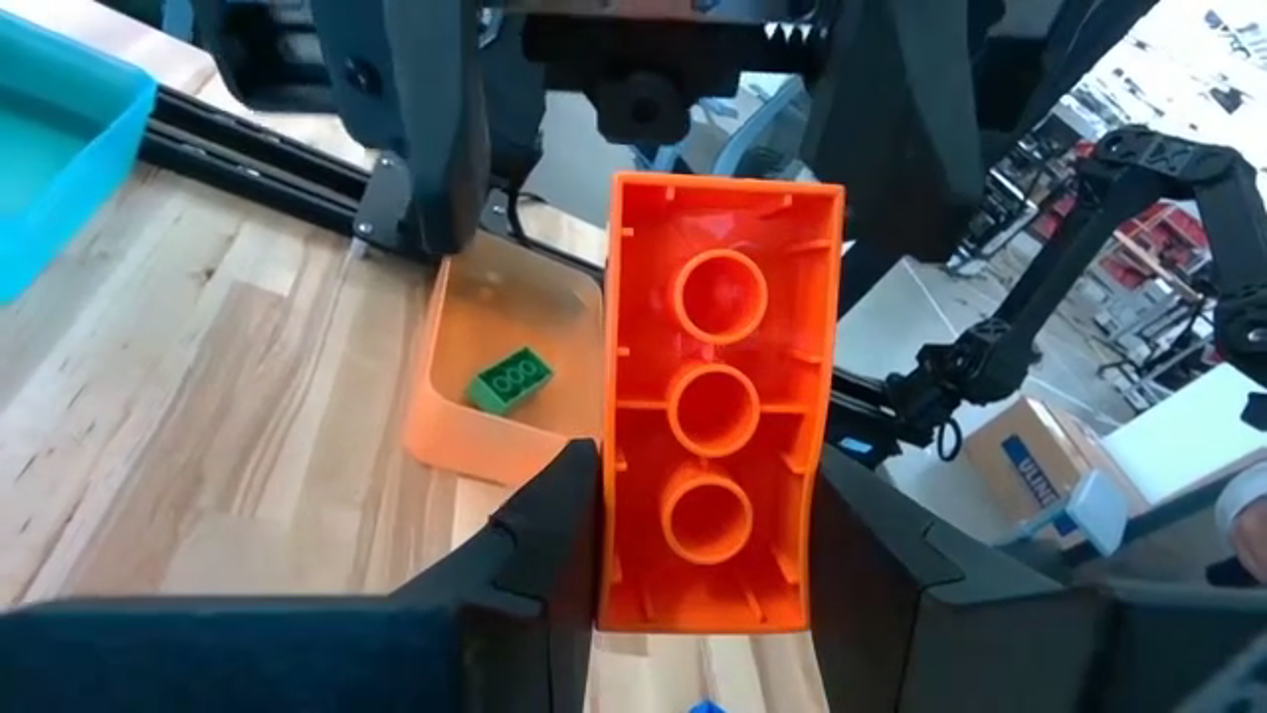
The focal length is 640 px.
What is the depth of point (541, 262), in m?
0.558
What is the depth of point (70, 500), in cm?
29.7
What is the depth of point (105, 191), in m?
0.411
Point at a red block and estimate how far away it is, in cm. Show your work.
Position in the image: (711, 403)
Edges: (699, 633), (729, 179)
Span in pixels = √((729 − 699)² + (633 − 179)²) = 455 px
Real span ≈ 6.4 cm
Distance from the camera = focal length × real span ÷ span in pixels = 640 × 6.4 ÷ 455 = 9.0 cm
